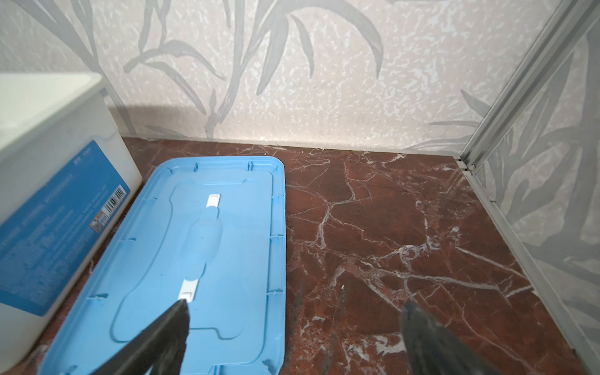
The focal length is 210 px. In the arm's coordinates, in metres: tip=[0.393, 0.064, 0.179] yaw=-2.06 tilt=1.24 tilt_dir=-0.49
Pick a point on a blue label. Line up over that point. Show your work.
Blue label: at (51, 233)
Where the gripper would land: (288, 368)
Error right in the picture ≈ -0.274 m
Error up in the picture ≈ 0.109 m
Picture right, in the arm's axes = (cos(yaw), sin(yaw)) = (cos(-2.06), sin(-2.06)) = (-0.470, -0.883)
Picture up, in the arm's axes = (-sin(yaw), cos(yaw)) = (0.883, -0.470)
Move = error right × picture right + error up × picture up = -0.274 × (-0.470, -0.883) + 0.109 × (0.883, -0.470) = (0.225, 0.191) m
Target = tip + move = (0.393, 0.064) + (0.225, 0.191) = (0.618, 0.255) m
Distance to move = √(0.225² + 0.191²) = 0.295 m
Lined up before moving (within 0.02 m)? 0.295 ≥ 0.02, so no
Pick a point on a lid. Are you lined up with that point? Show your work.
Lid: at (197, 246)
Where the gripper would land: (288, 368)
Error right in the picture ≈ -0.133 m
Error up in the picture ≈ 0.131 m
Picture right, in the arm's axes = (cos(yaw), sin(yaw)) = (cos(-2.06), sin(-2.06)) = (-0.470, -0.883)
Picture up, in the arm's axes = (-sin(yaw), cos(yaw)) = (0.883, -0.470)
Move = error right × picture right + error up × picture up = -0.133 × (-0.470, -0.883) + 0.131 × (0.883, -0.470) = (0.178, 0.056) m
Target = tip + move = (0.393, 0.064) + (0.178, 0.056) = (0.571, 0.120) m
Distance to move = √(0.178² + 0.056²) = 0.187 m
Lined up (within 0.02 m)? 0.187 ≥ 0.02, so no
